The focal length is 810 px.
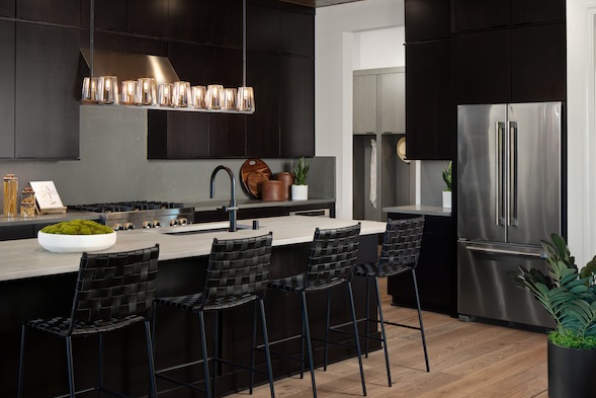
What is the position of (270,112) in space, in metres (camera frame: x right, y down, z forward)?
(-0.27, -0.84, 7.94)

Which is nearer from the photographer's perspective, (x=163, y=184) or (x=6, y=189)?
(x=6, y=189)

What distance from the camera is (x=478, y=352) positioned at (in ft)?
18.0

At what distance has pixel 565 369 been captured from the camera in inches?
83.6

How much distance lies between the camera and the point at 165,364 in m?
4.26

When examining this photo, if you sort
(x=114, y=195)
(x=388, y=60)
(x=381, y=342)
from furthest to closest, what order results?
1. (x=388, y=60)
2. (x=114, y=195)
3. (x=381, y=342)

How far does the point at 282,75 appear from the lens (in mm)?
8038

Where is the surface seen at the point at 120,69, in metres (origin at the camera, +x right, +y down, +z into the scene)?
(-1.38, -1.01, 6.37)

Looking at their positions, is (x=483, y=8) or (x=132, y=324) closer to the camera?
(x=132, y=324)

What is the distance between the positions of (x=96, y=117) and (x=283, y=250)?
8.76ft

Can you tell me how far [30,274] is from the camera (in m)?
3.43

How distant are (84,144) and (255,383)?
115 inches

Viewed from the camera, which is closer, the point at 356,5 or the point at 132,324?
the point at 132,324

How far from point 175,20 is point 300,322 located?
126 inches

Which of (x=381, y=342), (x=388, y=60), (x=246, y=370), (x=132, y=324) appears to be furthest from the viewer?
(x=388, y=60)

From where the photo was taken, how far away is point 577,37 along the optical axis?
587 cm

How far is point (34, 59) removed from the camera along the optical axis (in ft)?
19.9

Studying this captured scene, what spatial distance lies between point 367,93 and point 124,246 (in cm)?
635

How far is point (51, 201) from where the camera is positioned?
6.29 metres

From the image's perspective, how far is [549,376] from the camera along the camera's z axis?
2.18 meters

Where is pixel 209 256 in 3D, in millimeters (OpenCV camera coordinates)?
(-432, 284, 3979)

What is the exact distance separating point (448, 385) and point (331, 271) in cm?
100

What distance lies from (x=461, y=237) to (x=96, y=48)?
129 inches
